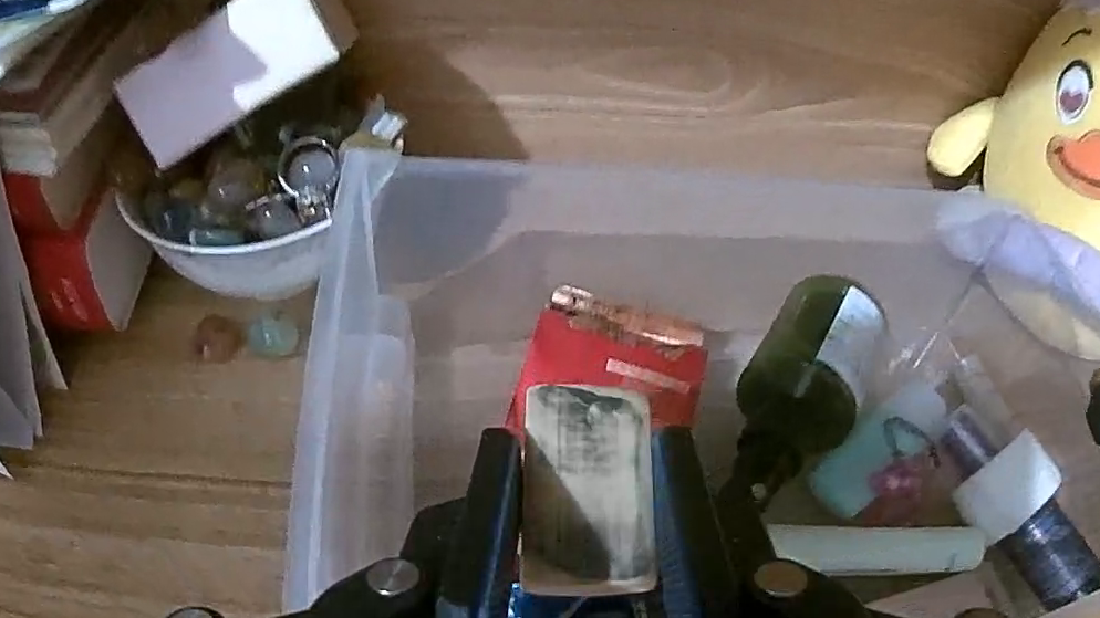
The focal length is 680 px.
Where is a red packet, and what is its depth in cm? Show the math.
Position in the image: (630, 360)
Edges: (526, 353), (697, 404)
Size in the image = sqrt((697 - 526)**2 + (404 - 353)**2) = 178 px
True size ~ 5.5 cm
Depth = focal length * true size / size in the image = 680 * 5.5 / 178 = 21.0 cm
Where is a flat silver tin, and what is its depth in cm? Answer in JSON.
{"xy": [588, 493], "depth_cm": 12.0}
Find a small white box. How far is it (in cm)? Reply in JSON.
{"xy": [237, 73], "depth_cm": 18.3}
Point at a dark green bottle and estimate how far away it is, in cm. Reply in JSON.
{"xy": [807, 360], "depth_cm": 20.3}
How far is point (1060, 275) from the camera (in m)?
0.228
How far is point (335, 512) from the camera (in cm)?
12.1
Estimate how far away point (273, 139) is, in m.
0.212
